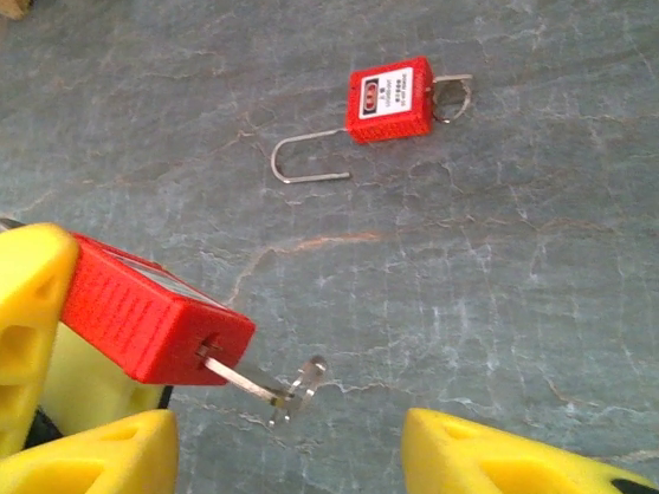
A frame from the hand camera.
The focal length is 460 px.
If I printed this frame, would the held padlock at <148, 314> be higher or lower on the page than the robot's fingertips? The held padlock at <148, 314> is higher in the frame.
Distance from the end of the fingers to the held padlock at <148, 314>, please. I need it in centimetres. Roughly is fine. That's about 4 centimetres.
